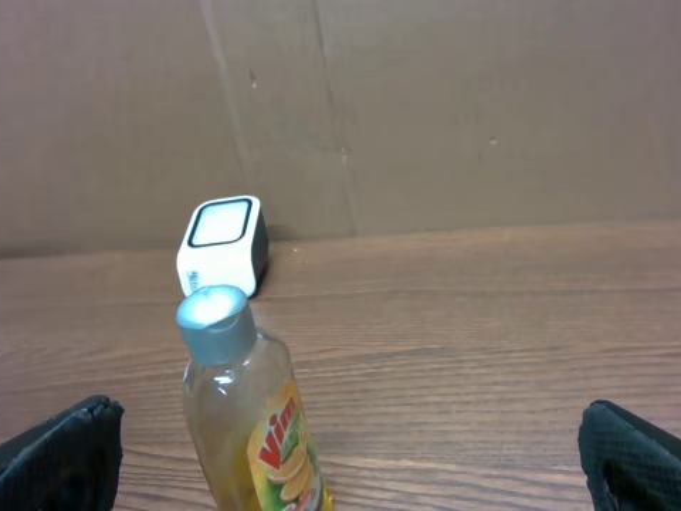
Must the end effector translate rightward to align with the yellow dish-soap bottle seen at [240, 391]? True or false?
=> false
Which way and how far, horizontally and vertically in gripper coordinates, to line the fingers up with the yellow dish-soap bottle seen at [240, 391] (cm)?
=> 5.6 cm left, then 7.4 cm down
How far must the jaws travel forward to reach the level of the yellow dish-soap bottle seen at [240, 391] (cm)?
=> 9.4 cm
